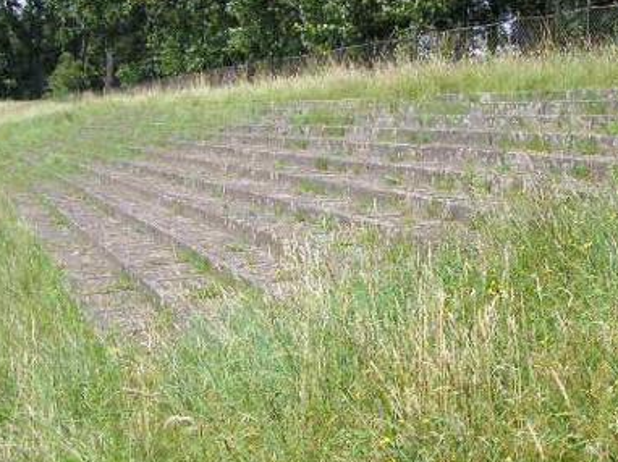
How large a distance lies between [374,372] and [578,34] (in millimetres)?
12297

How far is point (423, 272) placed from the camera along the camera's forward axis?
4286 mm

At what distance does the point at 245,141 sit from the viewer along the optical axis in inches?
595

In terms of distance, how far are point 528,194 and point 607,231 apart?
122 cm

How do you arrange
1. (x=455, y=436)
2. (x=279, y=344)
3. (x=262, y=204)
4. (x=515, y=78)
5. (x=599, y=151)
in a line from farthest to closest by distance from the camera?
(x=515, y=78), (x=262, y=204), (x=599, y=151), (x=279, y=344), (x=455, y=436)

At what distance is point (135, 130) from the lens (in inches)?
864

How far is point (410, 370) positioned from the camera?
3212 millimetres

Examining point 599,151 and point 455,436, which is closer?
point 455,436

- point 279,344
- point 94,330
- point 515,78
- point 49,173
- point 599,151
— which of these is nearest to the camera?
point 279,344

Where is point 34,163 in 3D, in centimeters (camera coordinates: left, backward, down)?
(645, -2070, -158)

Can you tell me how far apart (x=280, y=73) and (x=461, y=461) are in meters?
21.7

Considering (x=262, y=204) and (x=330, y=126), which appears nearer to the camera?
(x=262, y=204)

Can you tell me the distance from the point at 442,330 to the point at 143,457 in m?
1.28

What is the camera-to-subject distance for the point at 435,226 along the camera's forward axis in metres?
6.53

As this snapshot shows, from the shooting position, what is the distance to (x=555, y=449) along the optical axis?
8.92 feet

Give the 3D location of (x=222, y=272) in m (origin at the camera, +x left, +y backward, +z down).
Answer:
(0.70, -7.01, 0.34)

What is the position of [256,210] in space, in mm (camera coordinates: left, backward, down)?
(555, -9149, -214)

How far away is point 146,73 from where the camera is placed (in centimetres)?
4584

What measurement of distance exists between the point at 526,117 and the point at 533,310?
21.5 feet

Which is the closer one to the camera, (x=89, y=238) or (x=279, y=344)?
(x=279, y=344)

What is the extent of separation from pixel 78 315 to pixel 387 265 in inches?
103

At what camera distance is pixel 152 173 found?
14.7 meters

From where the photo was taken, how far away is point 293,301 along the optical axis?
4.41 metres
